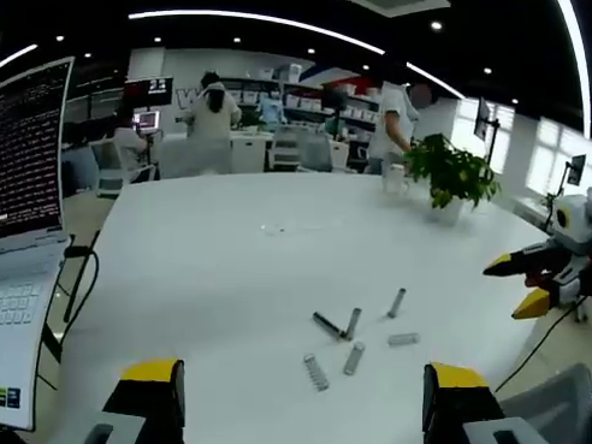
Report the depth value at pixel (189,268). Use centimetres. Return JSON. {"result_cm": 46.7}
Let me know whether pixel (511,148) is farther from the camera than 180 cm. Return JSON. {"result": true}
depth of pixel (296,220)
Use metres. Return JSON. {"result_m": 0.734}
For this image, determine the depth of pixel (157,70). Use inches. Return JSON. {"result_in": 170.9}
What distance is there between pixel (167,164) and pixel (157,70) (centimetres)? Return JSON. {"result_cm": 512.6}
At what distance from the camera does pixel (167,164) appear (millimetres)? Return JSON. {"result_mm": 1158}
